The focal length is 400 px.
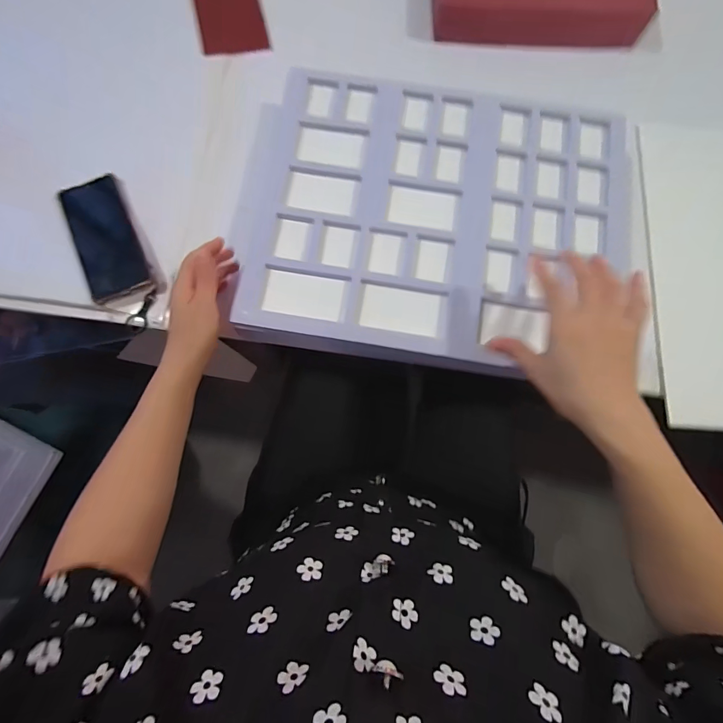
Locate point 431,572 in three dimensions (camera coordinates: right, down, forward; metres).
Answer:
(0.045, 0.137, 0.262)

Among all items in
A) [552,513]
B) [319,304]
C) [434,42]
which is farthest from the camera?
[552,513]

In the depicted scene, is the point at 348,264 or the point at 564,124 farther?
the point at 564,124

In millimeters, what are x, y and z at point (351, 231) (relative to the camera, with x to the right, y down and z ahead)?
(-12, -153, 476)

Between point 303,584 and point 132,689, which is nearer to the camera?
point 132,689

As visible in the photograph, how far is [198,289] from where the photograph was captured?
1.374 ft

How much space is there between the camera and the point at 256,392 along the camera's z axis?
1.02m

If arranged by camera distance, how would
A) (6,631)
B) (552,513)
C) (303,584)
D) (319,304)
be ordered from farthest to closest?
(552,513)
(319,304)
(6,631)
(303,584)

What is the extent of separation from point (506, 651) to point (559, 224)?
0.44 metres

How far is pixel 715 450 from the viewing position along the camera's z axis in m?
1.25

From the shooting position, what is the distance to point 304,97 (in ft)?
1.71

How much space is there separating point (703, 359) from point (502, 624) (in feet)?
2.50

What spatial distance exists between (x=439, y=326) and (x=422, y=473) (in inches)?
8.20

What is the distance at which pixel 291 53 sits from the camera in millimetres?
609

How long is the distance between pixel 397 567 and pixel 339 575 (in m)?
0.04

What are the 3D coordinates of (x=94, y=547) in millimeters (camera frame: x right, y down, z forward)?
(-239, 166, 361)

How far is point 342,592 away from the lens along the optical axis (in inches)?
10.00

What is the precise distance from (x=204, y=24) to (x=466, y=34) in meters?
0.39

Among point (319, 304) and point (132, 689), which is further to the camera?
point (319, 304)

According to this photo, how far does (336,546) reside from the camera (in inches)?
11.00

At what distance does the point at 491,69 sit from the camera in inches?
24.51

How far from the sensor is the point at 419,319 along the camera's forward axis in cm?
45.8

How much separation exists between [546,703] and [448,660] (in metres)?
0.05
